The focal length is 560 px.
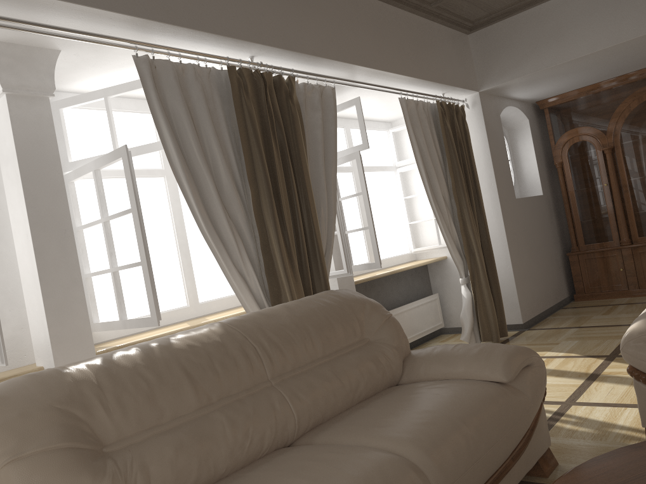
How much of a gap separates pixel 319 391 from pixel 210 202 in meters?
1.29

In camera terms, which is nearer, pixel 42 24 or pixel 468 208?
pixel 42 24

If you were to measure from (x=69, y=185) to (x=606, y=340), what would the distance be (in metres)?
3.97

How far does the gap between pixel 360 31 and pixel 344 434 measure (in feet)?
9.72

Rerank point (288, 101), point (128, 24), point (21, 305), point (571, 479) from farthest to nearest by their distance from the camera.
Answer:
point (288, 101) > point (21, 305) > point (128, 24) > point (571, 479)

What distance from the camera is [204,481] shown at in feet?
5.52

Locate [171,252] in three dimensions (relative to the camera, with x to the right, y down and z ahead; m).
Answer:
(-1.02, 0.07, 3.79)

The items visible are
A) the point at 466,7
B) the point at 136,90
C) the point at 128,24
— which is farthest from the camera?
the point at 466,7

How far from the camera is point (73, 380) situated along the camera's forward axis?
165 cm

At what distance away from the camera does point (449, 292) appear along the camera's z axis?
19.0 ft

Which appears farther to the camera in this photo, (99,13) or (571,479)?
(99,13)

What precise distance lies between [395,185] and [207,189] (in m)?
3.31

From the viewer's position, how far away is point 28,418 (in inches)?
58.4

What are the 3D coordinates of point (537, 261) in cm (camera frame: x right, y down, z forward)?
(223, 20, 585)

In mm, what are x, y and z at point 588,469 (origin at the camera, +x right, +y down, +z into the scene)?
(712, 611, 1509)

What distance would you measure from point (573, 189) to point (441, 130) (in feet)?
7.04

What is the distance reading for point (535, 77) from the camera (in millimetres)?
5178

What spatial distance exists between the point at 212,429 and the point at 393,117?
4.57 metres

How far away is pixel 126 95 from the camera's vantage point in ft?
11.8

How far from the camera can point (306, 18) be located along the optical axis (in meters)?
3.52

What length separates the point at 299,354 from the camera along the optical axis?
7.22ft

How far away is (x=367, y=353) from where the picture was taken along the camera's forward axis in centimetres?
241

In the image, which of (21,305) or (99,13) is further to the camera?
(21,305)
